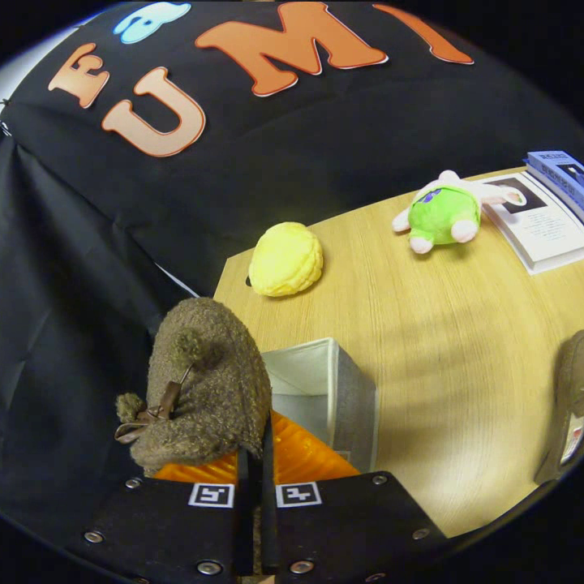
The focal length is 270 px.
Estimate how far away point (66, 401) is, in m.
0.633
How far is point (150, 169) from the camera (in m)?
0.687
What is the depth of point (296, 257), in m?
0.494
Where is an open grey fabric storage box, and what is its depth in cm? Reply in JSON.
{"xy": [334, 393], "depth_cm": 19.2}
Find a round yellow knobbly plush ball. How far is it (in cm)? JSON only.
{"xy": [285, 259], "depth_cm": 49.8}
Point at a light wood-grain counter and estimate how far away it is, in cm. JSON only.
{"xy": [460, 341], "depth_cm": 28.9}
